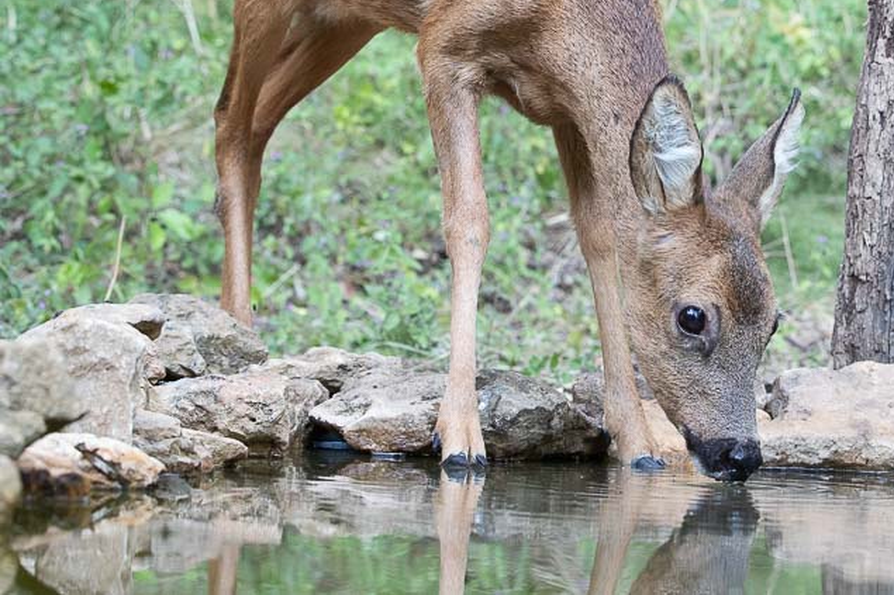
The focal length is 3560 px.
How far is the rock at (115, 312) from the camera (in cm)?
1060.9
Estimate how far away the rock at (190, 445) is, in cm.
971.1
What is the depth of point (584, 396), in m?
12.133
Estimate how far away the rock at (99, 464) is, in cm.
875.0
